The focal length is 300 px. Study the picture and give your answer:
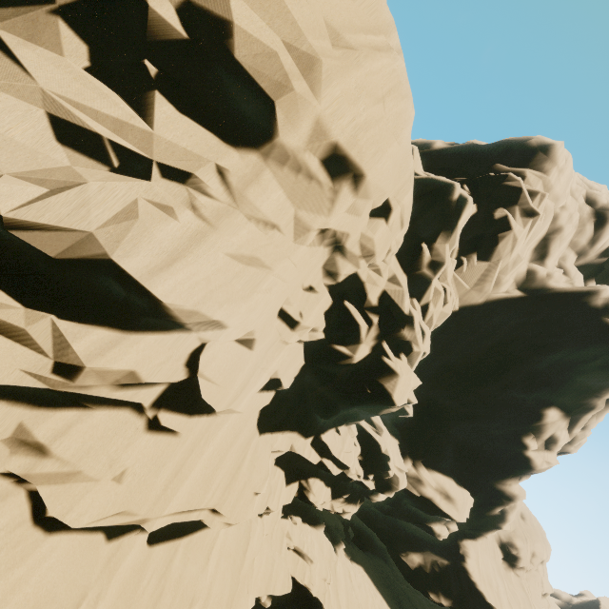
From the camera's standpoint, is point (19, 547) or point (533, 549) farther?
point (533, 549)

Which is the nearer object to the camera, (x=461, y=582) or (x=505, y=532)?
(x=461, y=582)

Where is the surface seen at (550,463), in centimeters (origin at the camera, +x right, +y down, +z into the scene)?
(2122, 1375, 2627)

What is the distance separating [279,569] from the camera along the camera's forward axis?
13.9 metres

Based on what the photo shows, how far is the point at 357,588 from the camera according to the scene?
21.5 meters

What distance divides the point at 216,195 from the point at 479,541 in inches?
1509

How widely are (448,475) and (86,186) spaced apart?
99.7 feet

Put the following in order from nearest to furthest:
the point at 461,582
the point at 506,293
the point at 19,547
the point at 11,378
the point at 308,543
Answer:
the point at 11,378
the point at 19,547
the point at 308,543
the point at 506,293
the point at 461,582

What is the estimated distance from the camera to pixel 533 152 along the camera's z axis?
851 inches

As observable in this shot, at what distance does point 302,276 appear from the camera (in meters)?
9.80

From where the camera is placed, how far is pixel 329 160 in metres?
6.61

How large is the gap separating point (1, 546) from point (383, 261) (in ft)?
42.5

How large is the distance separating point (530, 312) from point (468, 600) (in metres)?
24.2

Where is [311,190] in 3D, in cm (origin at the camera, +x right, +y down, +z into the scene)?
(17, -266, 713)

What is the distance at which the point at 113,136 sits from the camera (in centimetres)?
444

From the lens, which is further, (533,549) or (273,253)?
(533,549)

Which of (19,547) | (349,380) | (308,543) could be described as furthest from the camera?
(308,543)

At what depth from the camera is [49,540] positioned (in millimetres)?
6207

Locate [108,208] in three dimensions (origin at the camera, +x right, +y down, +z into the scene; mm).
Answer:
(-2980, -1450, 4617)

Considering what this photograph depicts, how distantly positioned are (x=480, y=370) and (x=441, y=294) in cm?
1158

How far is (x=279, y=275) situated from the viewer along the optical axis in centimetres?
810

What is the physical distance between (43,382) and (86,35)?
17.7 feet

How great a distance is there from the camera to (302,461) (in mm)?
16750
